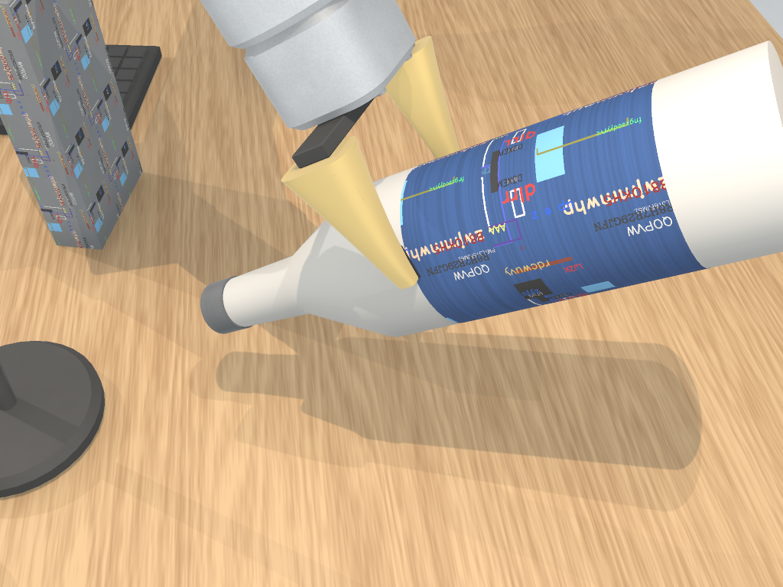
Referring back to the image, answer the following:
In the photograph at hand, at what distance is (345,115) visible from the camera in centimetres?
31.2

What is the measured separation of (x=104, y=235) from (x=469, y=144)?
1.029 feet

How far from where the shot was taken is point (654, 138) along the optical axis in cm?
28.3

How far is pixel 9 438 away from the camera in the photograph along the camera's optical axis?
48.3 cm

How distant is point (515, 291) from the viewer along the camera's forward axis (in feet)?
1.083

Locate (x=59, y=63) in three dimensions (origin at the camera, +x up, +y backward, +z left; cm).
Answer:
(15.0, -52.1, 21.7)

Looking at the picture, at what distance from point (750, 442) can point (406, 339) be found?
23.1 centimetres

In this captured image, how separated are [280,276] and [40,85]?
0.224 metres

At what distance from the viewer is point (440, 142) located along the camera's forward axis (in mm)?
385

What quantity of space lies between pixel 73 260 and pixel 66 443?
0.577 feet

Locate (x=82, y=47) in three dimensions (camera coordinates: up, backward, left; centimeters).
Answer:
(16.9, -55.0, 21.3)

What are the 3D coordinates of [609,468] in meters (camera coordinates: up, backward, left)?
(-0.108, -0.492, -0.134)

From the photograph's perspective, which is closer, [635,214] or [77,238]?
[635,214]

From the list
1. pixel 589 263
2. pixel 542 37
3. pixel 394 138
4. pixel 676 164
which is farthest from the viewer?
pixel 542 37

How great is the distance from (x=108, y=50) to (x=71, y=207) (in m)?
0.253

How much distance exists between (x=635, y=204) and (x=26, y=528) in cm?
38.7

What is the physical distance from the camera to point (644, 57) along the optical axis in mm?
791

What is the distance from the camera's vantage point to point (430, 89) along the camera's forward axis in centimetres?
37.1

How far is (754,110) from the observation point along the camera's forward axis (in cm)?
26.5

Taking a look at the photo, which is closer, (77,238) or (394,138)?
(77,238)

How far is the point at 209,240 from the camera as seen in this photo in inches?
24.41

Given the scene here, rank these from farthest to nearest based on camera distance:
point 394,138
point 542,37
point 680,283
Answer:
point 542,37 > point 394,138 > point 680,283
